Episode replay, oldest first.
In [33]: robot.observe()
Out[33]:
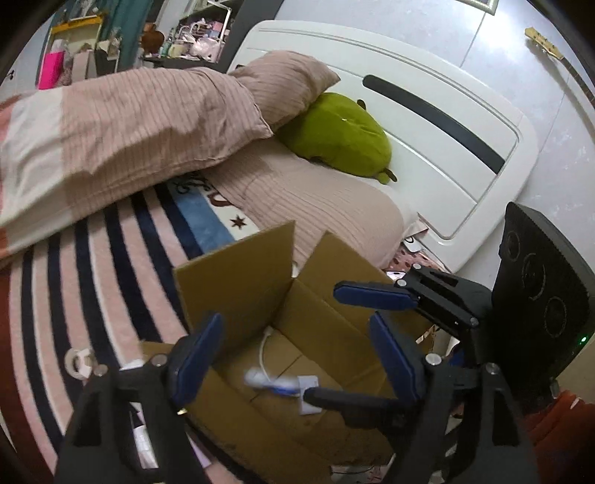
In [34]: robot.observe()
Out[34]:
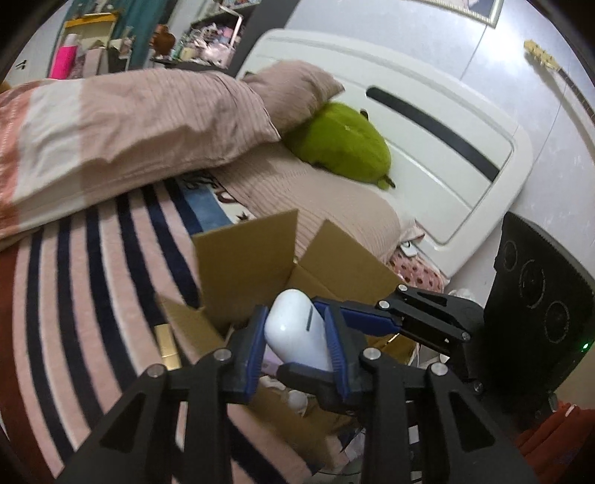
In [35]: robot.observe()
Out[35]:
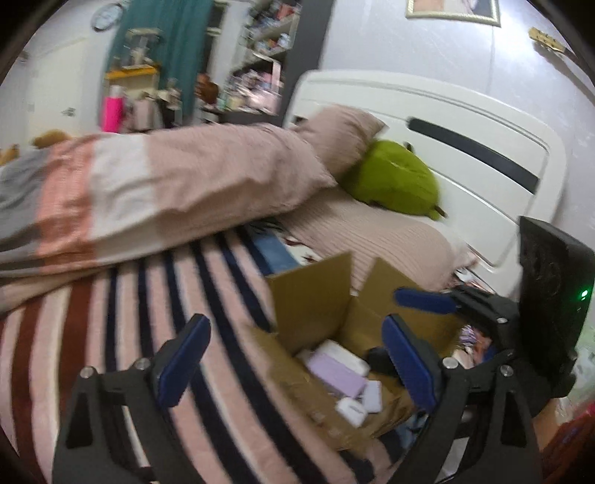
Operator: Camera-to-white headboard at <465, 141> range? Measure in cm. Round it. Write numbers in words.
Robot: fifty-two centimetres
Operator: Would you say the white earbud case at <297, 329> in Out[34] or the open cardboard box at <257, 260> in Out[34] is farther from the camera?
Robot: the open cardboard box
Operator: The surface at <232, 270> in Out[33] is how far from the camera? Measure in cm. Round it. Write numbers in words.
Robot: eighteen centimetres
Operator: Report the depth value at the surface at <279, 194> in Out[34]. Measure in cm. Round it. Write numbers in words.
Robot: forty-eight centimetres
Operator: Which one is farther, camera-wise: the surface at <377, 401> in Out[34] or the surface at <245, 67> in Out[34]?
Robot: the surface at <245, 67> in Out[34]
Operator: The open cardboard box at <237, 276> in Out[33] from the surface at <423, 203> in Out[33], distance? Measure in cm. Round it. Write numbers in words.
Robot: sixty-two centimetres
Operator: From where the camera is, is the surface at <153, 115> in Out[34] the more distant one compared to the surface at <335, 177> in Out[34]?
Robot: no
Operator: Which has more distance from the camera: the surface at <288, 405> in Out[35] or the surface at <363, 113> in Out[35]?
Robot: the surface at <363, 113> in Out[35]
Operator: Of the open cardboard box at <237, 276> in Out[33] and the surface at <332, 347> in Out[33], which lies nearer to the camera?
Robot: the open cardboard box at <237, 276> in Out[33]
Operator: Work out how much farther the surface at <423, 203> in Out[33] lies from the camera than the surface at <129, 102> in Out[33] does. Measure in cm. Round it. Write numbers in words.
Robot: thirty-two centimetres
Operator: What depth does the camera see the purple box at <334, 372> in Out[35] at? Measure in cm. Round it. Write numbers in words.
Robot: twenty-eight centimetres
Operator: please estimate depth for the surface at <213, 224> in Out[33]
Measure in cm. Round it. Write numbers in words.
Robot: forty-two centimetres
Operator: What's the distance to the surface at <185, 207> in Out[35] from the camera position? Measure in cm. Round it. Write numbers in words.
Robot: forty-three centimetres
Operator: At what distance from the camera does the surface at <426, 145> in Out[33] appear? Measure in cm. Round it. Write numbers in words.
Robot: fifty-four centimetres
